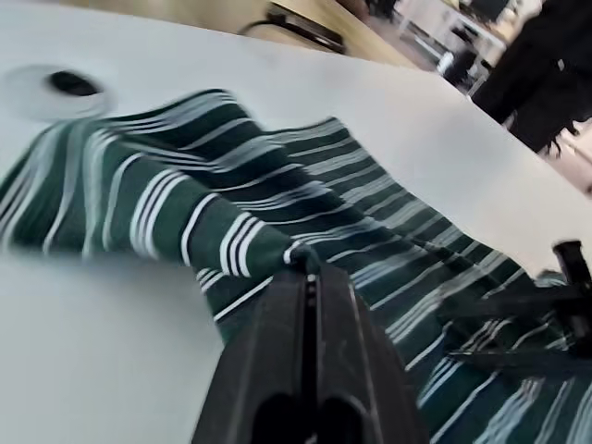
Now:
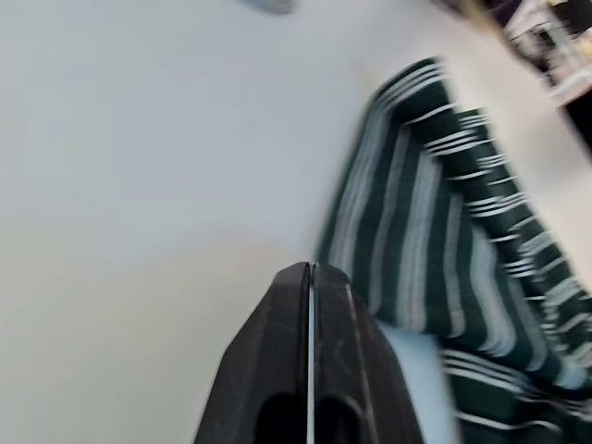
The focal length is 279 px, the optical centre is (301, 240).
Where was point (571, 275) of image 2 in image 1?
[487, 254]
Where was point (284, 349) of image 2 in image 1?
on the gripper
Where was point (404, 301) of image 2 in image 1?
hidden
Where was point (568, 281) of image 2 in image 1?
[485, 262]
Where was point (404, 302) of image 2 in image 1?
hidden
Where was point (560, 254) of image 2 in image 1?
[468, 238]
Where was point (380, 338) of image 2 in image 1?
on the gripper
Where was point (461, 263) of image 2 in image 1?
hidden
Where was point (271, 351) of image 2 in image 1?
on the gripper
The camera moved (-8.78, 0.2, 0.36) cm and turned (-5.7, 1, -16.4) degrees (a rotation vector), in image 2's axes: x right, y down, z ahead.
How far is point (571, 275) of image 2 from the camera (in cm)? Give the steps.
Same point in image 1: (487, 254)
Lens distortion: small
Corrected for the turn = (487, 254) rotated by (5.7, -1, 16.4) degrees = (471, 277)
Parallax in x = 471 − 571 = -100 px
Pixels from centre = 471 − 301 = 170 px
Depth = (focal length × move right − pixels from centre × move ahead) ÷ parallax = (279 × (-8.78) − 170 × 0.36) ÷ (-100) = (-2449.62 − 61.2) ÷ (-100) = -2510.82 ÷ (-100) = 25.1 cm
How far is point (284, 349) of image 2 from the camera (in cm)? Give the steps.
Same point in image 1: it moves with the camera, so can't triangulate
Depth by eye ≈ 6.0 cm
